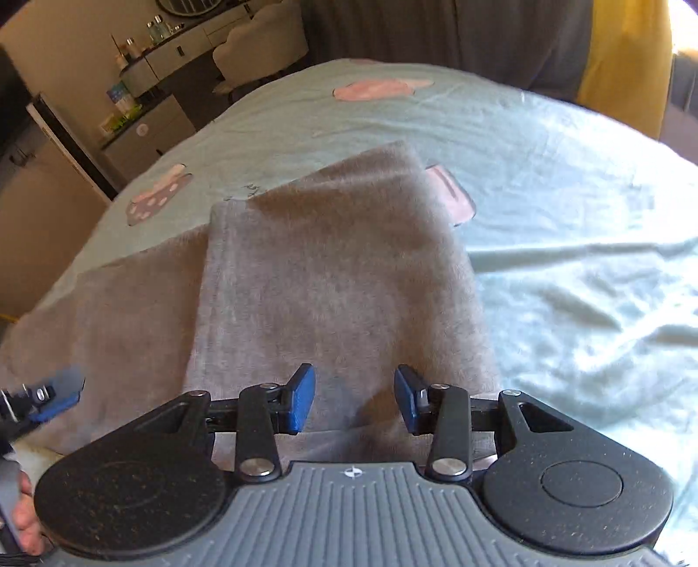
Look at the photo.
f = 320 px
**Question:** The spot at (582,181) or the spot at (369,62): which one is nearer the camera? Reply in plain English.
**Answer:** Of the spot at (582,181) and the spot at (369,62), the one in front from the camera's view is the spot at (582,181).

**Question:** Distance of the spot at (479,122) from camera < 7 in? True or false?
**Answer:** false

**Question:** how far is the spot at (479,122) from the spot at (369,62) in real life
Reply in plain English.
**Answer:** Taking depth into account, the spot at (369,62) and the spot at (479,122) are 15.9 in apart.

